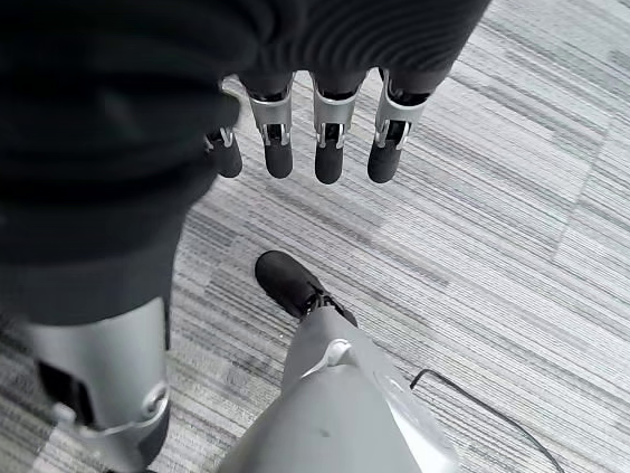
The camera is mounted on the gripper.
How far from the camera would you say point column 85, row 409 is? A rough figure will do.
7 cm
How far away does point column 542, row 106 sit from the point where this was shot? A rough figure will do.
64 cm
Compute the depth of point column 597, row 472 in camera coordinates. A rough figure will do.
52 cm
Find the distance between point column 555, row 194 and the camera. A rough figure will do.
61 cm
